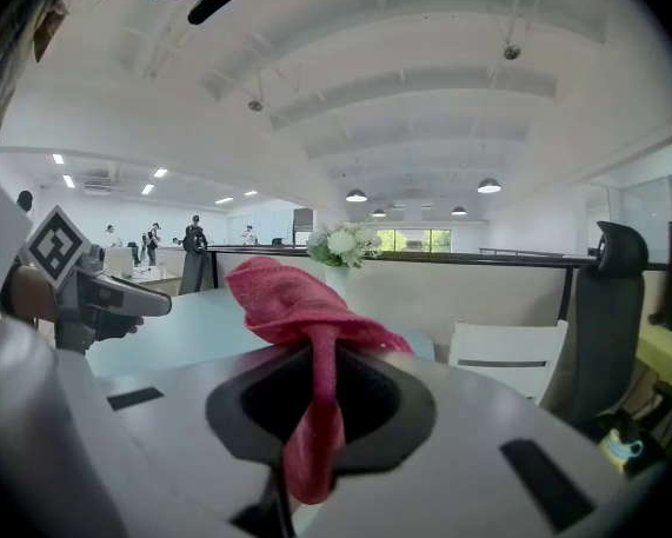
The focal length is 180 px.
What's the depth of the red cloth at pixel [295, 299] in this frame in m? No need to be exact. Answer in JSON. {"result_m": 0.1}
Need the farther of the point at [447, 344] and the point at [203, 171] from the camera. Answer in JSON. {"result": "point at [203, 171]"}
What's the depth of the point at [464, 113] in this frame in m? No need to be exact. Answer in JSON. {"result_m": 2.1}
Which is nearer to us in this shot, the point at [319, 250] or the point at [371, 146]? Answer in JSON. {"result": "point at [319, 250]"}
